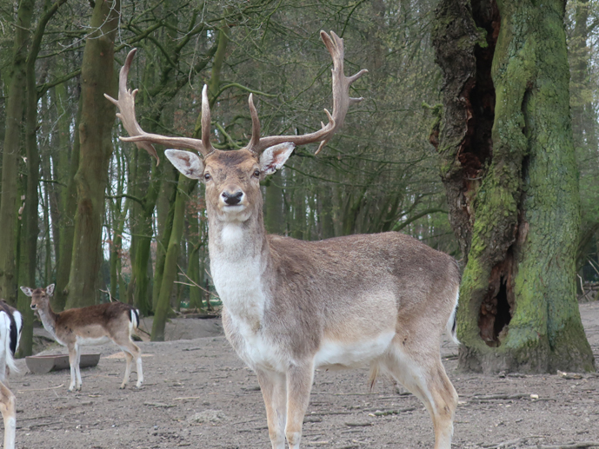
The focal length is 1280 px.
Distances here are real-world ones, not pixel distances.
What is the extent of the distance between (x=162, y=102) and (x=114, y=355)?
730cm

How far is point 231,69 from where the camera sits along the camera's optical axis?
99.0 ft

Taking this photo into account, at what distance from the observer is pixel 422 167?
3203 centimetres

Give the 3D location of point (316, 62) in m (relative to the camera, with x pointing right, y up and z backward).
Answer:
(0.36, 3.36, -26.70)

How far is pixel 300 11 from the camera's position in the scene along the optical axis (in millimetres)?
28062

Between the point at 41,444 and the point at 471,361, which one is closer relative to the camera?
the point at 41,444

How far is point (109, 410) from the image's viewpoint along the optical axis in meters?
13.4

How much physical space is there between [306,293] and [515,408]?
10.0ft

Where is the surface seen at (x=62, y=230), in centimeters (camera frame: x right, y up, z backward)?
(-585, -15, -3169)

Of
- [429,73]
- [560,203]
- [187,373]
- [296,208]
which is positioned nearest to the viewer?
[560,203]

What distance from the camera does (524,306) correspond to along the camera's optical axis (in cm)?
1373

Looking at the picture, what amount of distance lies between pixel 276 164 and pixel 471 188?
20.7 feet

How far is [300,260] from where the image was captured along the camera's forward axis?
9.45 meters

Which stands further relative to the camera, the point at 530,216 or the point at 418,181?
the point at 418,181

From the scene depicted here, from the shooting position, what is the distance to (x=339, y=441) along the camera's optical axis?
9.63 meters

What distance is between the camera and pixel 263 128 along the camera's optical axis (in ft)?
86.7

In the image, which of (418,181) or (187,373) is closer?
(187,373)

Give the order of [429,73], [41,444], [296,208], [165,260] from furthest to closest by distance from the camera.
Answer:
[296,208] > [165,260] > [429,73] > [41,444]

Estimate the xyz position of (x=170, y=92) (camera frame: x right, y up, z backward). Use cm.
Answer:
(-296, 304, -2958)

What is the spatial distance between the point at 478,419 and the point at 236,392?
445 centimetres

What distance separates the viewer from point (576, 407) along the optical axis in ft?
35.8

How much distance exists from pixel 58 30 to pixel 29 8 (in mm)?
2409

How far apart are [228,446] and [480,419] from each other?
7.36ft
